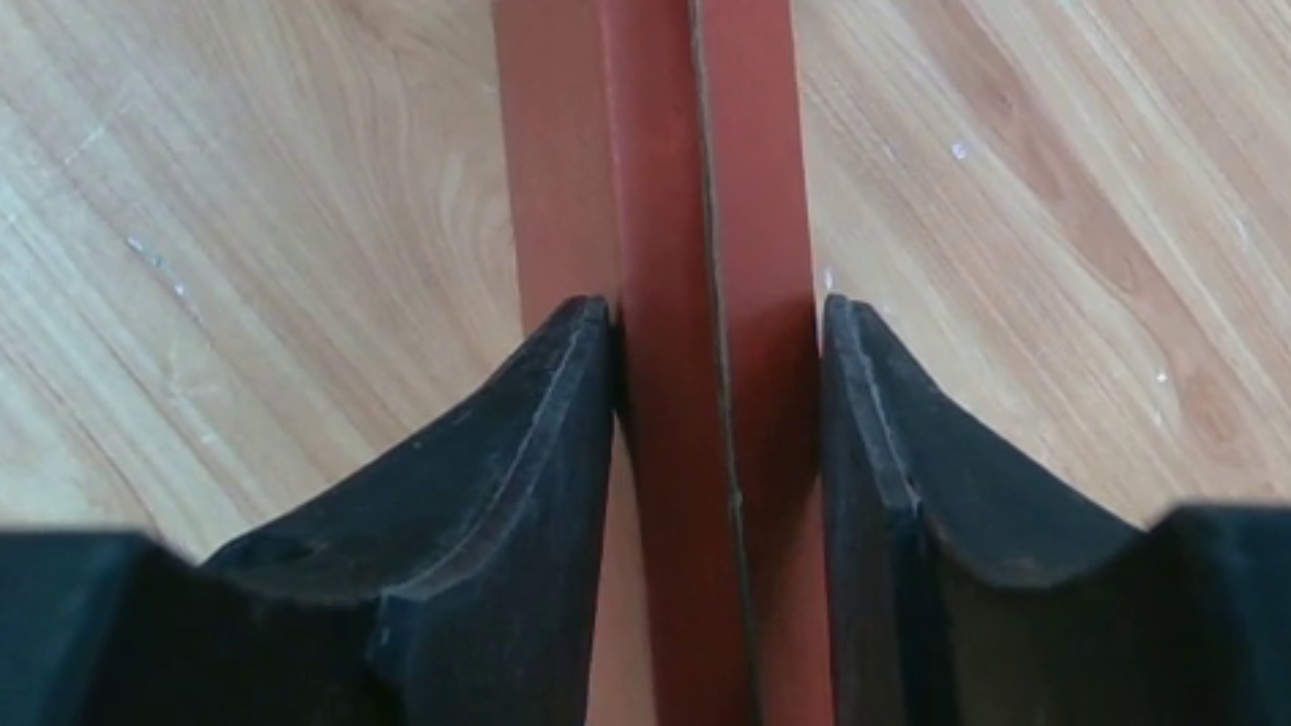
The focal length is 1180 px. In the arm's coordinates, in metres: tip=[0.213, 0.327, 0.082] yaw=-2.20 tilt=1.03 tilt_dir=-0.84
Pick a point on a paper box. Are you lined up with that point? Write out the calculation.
Paper box: pixel (672, 94)
Spot straight below the gripper: (662, 337)
Error right in the image ≈ -0.003 m
Error up in the image ≈ 0.028 m
Image right, in the arm's axes = (cos(yaw), sin(yaw)) = (cos(-2.20), sin(-2.20)) = (-0.589, -0.808)
Image up, in the arm's axes = (-sin(yaw), cos(yaw)) = (0.808, -0.589)
Move = error right × image right + error up × image up = -0.003 × (-0.589, -0.808) + 0.028 × (0.808, -0.589) = (0.024, -0.014) m
New position = tip + move = (0.213, 0.327) + (0.024, -0.014) = (0.237, 0.313) m
Distance to move = √(0.024² + (-0.014)²) = 0.028 m
Lined up (within 0.02 m)? 0.028 ≥ 0.02, so no
